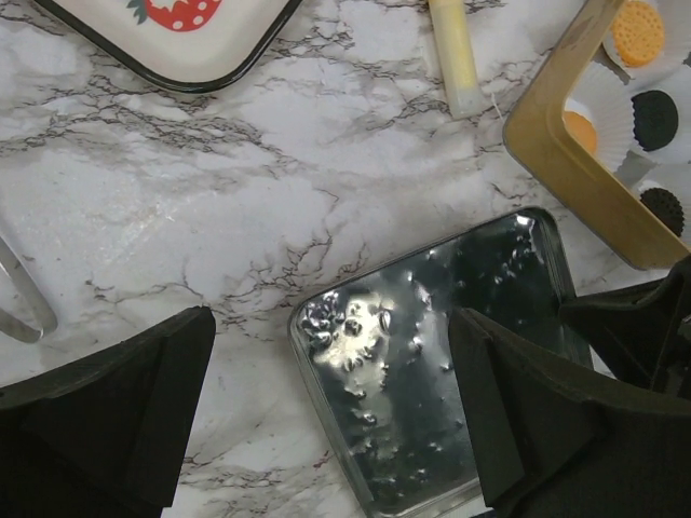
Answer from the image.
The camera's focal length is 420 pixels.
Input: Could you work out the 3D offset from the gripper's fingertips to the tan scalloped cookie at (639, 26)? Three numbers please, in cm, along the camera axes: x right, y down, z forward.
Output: 22.7, -19.9, 16.8
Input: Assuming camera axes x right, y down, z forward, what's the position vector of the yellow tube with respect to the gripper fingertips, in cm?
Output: 7.8, -16.4, 13.4
